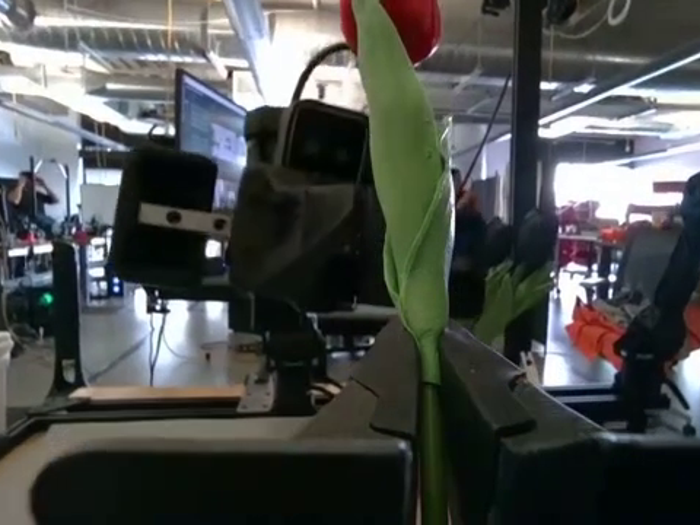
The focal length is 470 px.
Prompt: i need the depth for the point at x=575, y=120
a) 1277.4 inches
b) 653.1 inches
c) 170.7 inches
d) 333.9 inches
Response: c)

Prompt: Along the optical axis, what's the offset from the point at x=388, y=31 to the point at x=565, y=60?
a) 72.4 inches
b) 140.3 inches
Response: b)

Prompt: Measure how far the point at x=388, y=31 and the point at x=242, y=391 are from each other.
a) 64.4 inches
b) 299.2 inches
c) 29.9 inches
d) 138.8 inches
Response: c)

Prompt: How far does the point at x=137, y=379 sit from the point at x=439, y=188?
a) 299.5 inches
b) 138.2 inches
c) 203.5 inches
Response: b)

